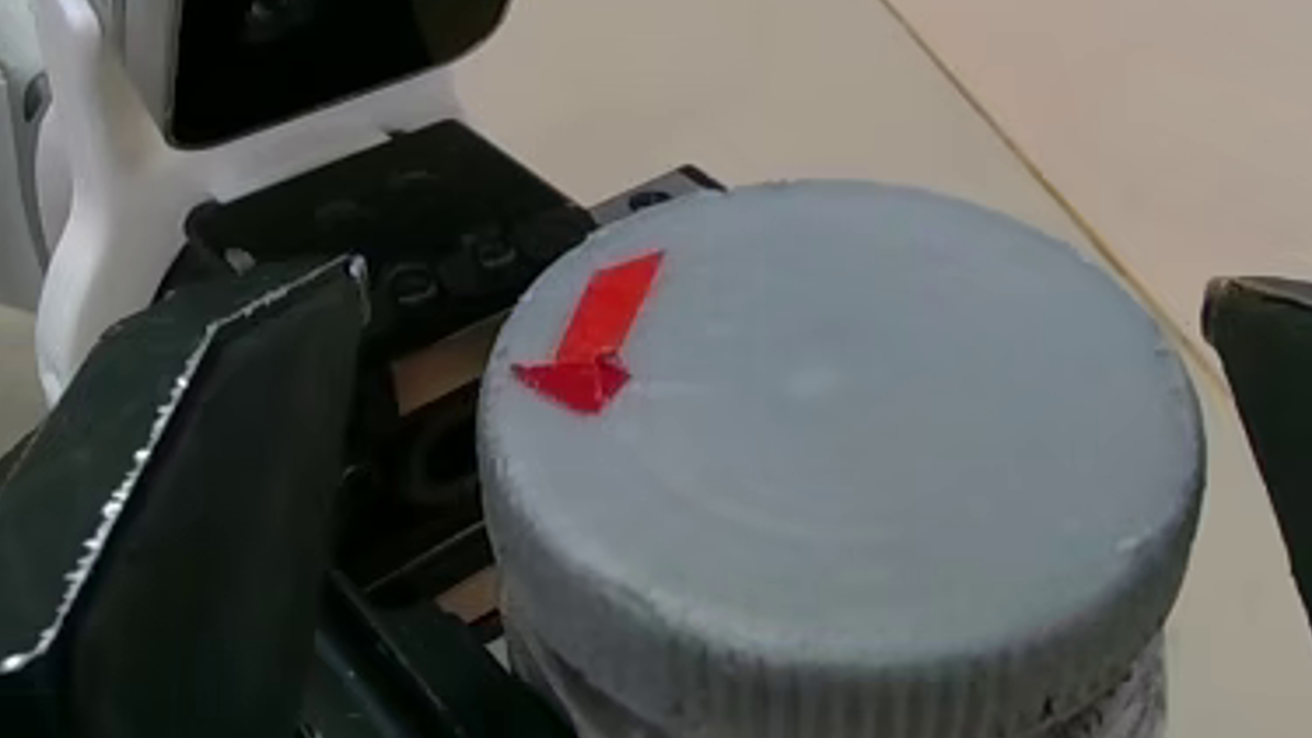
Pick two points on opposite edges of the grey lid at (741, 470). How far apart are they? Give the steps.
Real size ≈ 4.4 cm
Opposite edges: (484, 470), (1201, 470)
Apparent size = 1201 - 484 = 717 px
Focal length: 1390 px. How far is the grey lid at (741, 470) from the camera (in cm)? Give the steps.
Distance = focal length × real size / apparent size = 1390 × 4.4 / 717 = 8.5 cm
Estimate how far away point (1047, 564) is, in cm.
7.7
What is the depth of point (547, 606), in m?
0.081
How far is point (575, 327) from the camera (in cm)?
9.3
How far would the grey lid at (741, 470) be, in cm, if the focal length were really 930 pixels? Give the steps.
Distance = focal length × real size / apparent size = 930 × 4.4 / 717 = 5.7 cm
